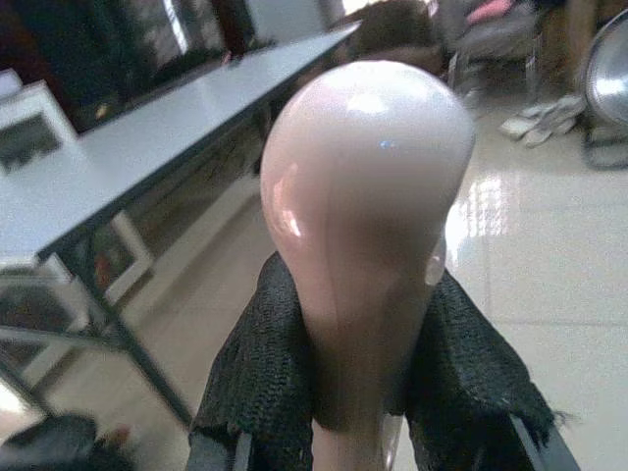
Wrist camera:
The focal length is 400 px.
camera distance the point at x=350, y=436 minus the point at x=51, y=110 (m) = -1.157
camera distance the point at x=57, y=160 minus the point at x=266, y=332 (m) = 0.924
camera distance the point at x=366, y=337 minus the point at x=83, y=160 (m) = -0.833
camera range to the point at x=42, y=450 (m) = 0.808
